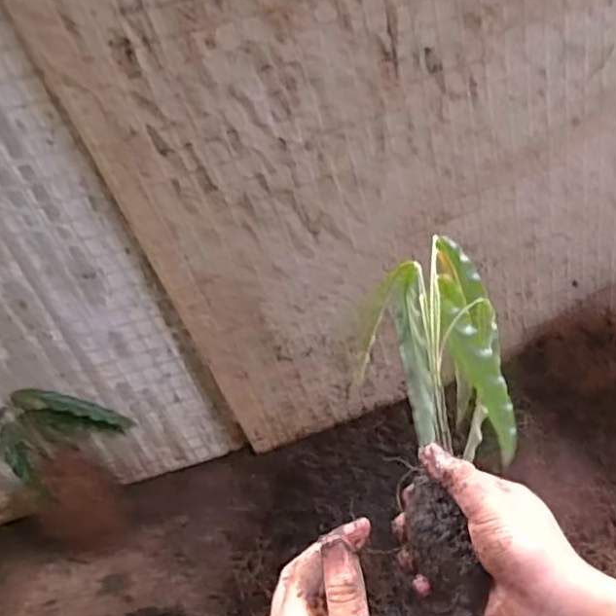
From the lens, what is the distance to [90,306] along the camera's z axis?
32.48 inches

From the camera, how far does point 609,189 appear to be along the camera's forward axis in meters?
0.844

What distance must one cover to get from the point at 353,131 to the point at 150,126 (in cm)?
20.5

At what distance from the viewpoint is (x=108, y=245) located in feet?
2.599

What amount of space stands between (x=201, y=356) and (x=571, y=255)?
1.717ft

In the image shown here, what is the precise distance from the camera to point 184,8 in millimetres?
672

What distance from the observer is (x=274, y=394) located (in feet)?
2.992

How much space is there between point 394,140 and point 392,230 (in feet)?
0.357

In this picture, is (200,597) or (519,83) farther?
(200,597)

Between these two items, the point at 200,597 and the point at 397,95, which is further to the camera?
the point at 200,597

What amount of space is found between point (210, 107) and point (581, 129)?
43.6cm

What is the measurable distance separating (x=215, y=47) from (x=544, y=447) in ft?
1.912

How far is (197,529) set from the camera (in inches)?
35.34

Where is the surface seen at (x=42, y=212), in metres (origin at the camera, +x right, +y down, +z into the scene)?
(-0.262, -0.088, 0.763)

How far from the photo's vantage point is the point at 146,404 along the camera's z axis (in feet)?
3.006

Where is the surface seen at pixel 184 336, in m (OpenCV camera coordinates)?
(-0.146, 0.042, 0.858)

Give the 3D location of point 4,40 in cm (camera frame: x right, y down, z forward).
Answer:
(-25.2, -22.2, 68.0)

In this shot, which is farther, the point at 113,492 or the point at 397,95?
the point at 113,492

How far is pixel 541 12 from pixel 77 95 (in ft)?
1.562

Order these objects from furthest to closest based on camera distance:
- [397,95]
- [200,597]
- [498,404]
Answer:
[200,597]
[397,95]
[498,404]

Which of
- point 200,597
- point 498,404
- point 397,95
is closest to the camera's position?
point 498,404

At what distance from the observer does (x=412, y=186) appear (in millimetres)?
799

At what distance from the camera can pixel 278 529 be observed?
872mm
